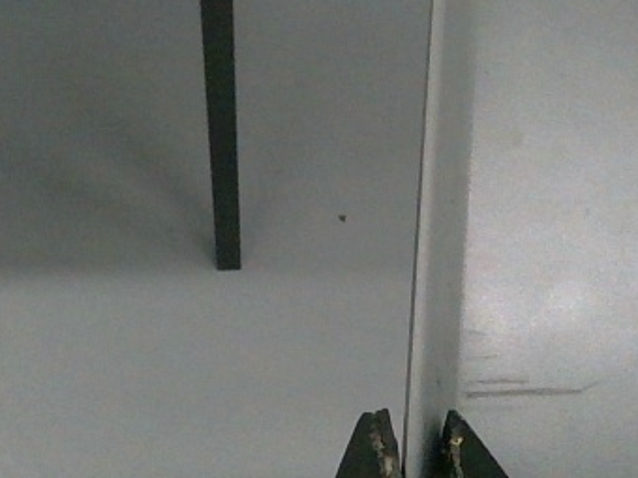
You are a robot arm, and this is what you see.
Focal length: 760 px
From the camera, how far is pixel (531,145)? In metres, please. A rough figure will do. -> 0.12 metres.
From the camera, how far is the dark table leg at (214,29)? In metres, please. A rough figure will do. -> 0.81 metres.
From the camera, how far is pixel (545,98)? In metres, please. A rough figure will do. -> 0.12 metres.
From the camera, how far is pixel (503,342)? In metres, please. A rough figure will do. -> 0.12 metres.
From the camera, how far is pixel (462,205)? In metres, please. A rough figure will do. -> 0.13 metres.
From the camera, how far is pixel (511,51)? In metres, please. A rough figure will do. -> 0.13 metres.
